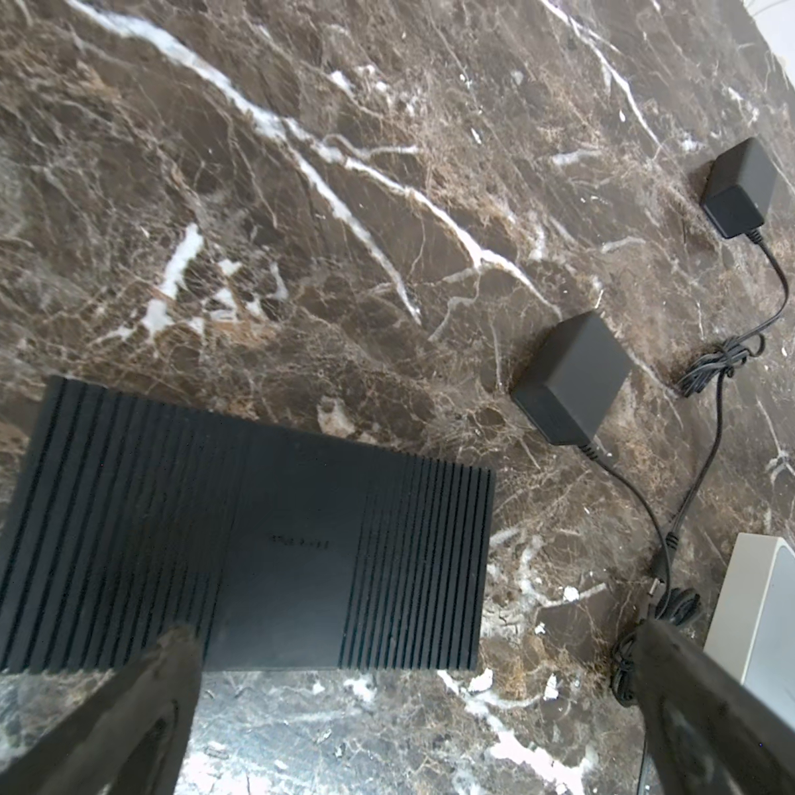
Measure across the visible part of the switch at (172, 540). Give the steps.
True size ≈ 13.9 cm
Opposite edges: (5, 524), (483, 570)
Size in the image = √((483 - 5)² + (570 - 524)²) = 480 px
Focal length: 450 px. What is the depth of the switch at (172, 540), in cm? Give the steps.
Depth = focal length × true size / size in the image = 450 × 13.9 / 480 = 13.0 cm
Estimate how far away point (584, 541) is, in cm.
22.1
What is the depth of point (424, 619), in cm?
15.1
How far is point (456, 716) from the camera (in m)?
0.178
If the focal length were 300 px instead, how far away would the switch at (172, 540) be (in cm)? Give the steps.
Depth = focal length × true size / size in the image = 300 × 13.9 / 480 = 8.7 cm
